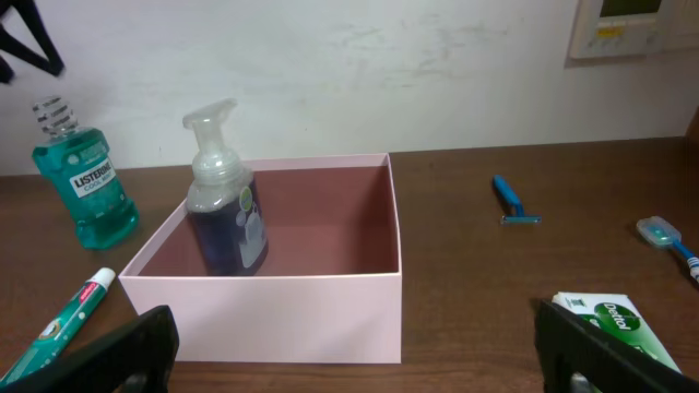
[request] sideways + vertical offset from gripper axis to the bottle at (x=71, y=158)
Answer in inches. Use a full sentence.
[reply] The alignment correction needed for the bottle at (x=71, y=158) in the end effector's frame is 11.9 inches left and 2.0 inches down.
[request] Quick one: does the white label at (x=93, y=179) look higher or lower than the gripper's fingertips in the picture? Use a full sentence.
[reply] The white label at (x=93, y=179) is higher in the picture.
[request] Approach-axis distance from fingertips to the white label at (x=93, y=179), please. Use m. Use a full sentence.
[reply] In the pointing direction, the distance still to close between the jaws and the white label at (x=93, y=179) is 0.299 meters.
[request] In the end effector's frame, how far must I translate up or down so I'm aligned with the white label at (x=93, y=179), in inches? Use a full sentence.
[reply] The up/down move of the end effector in its own frame that lines it up with the white label at (x=93, y=179) is 3.1 inches down.
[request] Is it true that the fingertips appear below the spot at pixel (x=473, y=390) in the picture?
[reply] No.
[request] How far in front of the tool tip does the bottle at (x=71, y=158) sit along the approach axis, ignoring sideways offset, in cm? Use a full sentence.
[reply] The gripper's remaining advance to be level with the bottle at (x=71, y=158) is 29.0 centimeters.
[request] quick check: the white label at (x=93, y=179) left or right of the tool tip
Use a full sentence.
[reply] Aligning the TCP with the white label at (x=93, y=179) requires a shift to the left.
